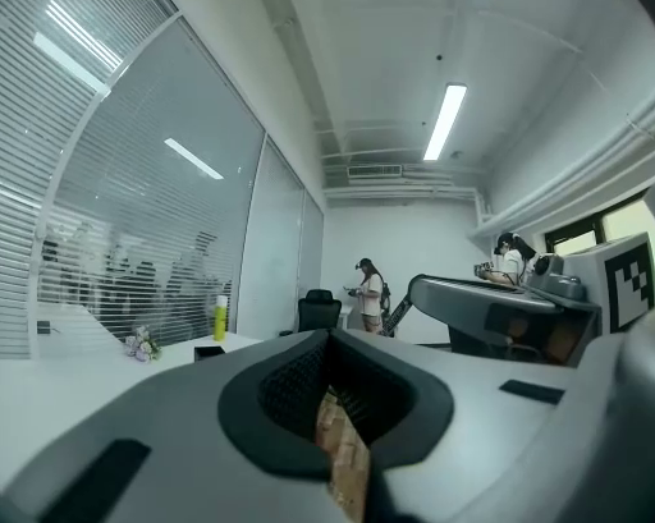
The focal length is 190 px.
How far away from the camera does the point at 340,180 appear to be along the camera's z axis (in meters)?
3.482

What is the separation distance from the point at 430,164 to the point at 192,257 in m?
3.603

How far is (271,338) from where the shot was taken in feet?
5.596

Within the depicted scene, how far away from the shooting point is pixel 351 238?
3.471 m

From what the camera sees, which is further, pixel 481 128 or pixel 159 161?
pixel 481 128

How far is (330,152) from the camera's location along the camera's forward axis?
3.155 m

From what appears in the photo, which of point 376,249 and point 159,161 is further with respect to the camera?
point 376,249

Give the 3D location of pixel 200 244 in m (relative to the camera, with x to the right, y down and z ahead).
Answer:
(-0.671, -0.076, 0.902)

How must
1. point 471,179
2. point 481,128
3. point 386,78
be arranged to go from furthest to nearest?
point 471,179 → point 481,128 → point 386,78

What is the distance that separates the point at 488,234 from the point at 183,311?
4098 millimetres

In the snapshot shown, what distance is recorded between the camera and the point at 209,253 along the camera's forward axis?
970mm

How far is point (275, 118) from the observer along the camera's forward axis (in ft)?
4.814

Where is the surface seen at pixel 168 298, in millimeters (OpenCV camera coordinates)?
(-721, 187, 730)

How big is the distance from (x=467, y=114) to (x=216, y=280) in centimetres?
334.7

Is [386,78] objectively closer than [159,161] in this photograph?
No

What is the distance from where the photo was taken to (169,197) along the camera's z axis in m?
0.688

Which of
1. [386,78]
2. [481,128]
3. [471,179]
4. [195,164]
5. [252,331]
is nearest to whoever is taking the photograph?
[195,164]

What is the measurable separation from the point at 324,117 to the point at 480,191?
10.119 feet

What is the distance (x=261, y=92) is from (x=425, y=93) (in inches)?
77.81

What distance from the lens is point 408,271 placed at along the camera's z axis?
3.248 m

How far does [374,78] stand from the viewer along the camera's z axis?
5.349 feet

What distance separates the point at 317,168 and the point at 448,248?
271.1 centimetres

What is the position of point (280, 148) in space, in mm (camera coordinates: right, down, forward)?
(-454, -1090, 1650)
